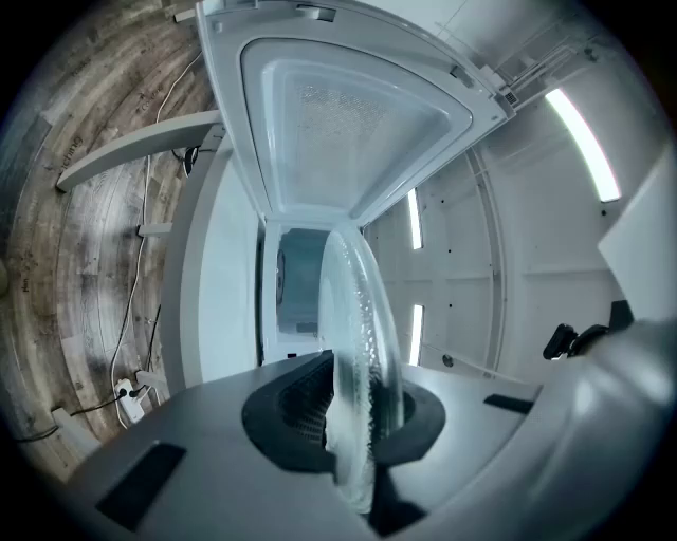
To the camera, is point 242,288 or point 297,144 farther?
point 242,288

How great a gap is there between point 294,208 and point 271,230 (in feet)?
0.259

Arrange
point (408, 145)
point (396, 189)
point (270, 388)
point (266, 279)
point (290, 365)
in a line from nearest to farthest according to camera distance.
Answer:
point (270, 388)
point (290, 365)
point (408, 145)
point (396, 189)
point (266, 279)

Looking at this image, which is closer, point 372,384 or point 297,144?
point 372,384

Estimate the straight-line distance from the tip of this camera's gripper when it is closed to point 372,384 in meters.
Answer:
0.046

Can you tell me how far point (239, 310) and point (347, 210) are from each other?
28.9 centimetres

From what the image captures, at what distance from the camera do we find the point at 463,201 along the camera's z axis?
6.865ft

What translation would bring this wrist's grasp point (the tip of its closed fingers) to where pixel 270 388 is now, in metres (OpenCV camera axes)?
(-0.038, -0.002, -0.052)

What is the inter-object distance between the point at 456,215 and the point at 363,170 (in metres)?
2.908

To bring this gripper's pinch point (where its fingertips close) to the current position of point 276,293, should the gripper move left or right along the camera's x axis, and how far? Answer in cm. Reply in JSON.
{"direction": "left", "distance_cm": 14.9}

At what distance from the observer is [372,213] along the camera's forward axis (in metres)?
0.328

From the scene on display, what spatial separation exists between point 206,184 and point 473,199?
302.8 centimetres

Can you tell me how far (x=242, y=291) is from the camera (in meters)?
0.271

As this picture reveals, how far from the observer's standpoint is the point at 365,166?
201mm

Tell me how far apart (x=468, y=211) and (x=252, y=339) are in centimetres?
302.0

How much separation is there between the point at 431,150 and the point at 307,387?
0.822 ft

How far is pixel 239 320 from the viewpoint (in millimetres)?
256

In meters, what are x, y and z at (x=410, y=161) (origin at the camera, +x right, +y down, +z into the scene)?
(0.094, -0.145, 0.174)

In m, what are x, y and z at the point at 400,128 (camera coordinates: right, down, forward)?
(0.067, -0.158, 0.134)

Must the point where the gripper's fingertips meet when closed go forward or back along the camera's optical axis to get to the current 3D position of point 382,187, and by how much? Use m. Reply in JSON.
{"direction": "forward", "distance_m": 0.131}

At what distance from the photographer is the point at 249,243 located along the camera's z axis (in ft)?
0.935

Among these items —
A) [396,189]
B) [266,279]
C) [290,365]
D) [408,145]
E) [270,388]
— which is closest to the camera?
[270,388]

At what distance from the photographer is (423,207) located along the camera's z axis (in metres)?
2.937

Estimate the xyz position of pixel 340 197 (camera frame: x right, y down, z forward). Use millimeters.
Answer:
(2, -139, 280)

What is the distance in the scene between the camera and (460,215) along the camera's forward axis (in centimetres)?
216.0

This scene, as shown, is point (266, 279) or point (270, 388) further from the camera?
point (266, 279)

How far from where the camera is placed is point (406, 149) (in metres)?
0.162
